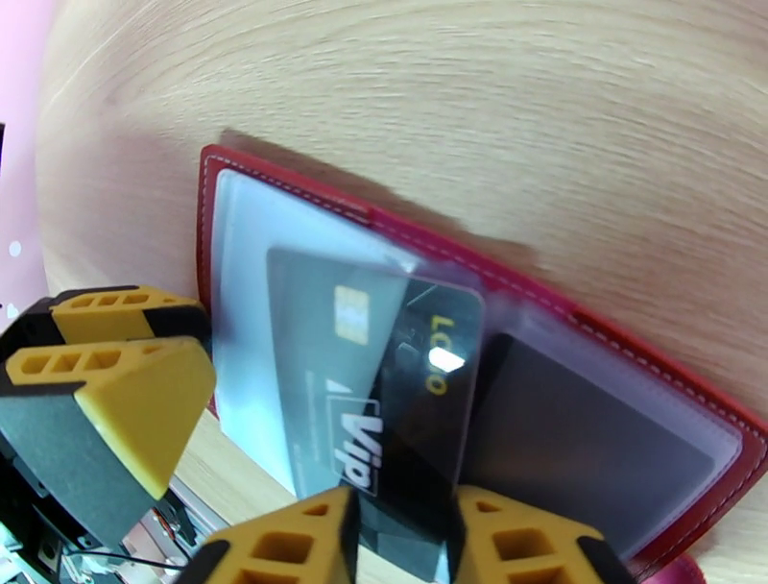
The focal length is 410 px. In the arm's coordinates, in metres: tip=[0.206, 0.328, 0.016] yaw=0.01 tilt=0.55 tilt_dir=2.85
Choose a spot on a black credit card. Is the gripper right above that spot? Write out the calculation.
Black credit card: at (385, 385)
Going straight down, the gripper lands at: (407, 503)
Offset right in the picture ~ -0.005 m
Offset up in the picture ~ 0.033 m
Picture right, in the arm's axes = (cos(yaw), sin(yaw)) = (cos(0.01), sin(0.01)) = (1.000, 0.010)
Picture up, in the arm's axes = (-sin(yaw), cos(yaw)) = (-0.010, 1.000)
Move = offset right * picture right + offset up * picture up = -0.005 * (1.000, 0.010) + 0.033 * (-0.010, 1.000) = (-0.005, 0.033) m
Target = tip + move = (0.206, 0.328) + (-0.005, 0.033) = (0.201, 0.361) m
Distance to move = sqrt((-0.005)**2 + 0.033**2) = 0.033 m
Lined up (within 0.02 m)? 0.033 >= 0.02, so no
